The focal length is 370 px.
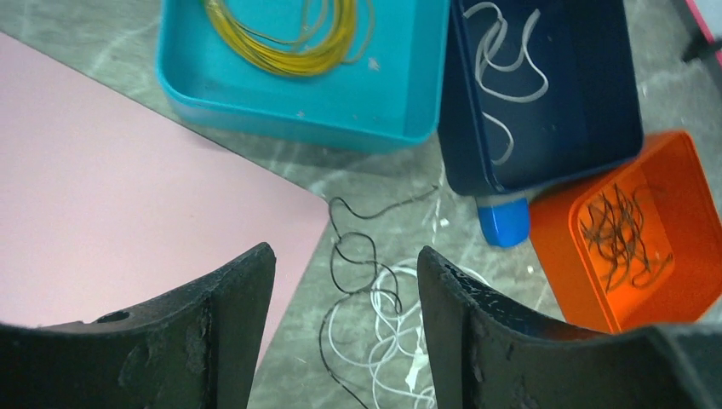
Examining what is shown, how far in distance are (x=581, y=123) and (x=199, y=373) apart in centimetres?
43.0

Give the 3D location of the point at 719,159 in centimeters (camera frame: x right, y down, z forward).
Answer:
(47.3, -6.2, 48.0)

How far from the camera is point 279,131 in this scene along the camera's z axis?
10.30 inches

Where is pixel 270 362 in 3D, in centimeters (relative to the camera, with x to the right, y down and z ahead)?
(-6.8, 11.9, 27.9)

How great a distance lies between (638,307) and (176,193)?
49.4 cm

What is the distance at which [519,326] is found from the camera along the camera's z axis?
0.068 meters

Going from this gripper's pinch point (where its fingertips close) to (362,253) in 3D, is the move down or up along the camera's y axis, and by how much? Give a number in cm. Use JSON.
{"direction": "down", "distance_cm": 2.1}

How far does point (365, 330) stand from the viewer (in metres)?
0.306

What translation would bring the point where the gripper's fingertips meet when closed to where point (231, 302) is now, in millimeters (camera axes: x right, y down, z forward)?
(-29, 8, -51)

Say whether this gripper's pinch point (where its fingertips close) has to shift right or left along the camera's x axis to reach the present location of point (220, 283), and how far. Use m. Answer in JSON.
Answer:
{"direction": "left", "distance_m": 0.031}

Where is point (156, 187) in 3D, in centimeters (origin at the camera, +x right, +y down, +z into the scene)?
(-14.0, -1.3, 25.1)

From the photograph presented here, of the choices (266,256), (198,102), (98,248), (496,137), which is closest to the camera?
(266,256)

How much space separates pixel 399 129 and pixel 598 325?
0.864ft

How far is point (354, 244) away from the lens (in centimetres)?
30.3

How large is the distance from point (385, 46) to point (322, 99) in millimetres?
75

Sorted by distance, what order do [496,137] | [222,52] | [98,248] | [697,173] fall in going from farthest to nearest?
[697,173]
[496,137]
[222,52]
[98,248]

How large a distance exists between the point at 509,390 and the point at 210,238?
9.54 inches

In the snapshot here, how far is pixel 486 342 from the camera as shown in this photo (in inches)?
2.70

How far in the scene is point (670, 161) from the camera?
39.2 cm

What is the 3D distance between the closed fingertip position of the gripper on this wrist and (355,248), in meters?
0.155

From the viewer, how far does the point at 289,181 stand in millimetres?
285

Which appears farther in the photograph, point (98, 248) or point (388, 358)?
point (388, 358)

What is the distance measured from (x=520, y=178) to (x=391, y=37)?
181mm

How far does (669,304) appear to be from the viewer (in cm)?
40.3

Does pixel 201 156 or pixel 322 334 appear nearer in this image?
pixel 201 156

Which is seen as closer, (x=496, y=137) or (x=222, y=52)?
(x=222, y=52)

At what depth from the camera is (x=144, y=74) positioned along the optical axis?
0.250m
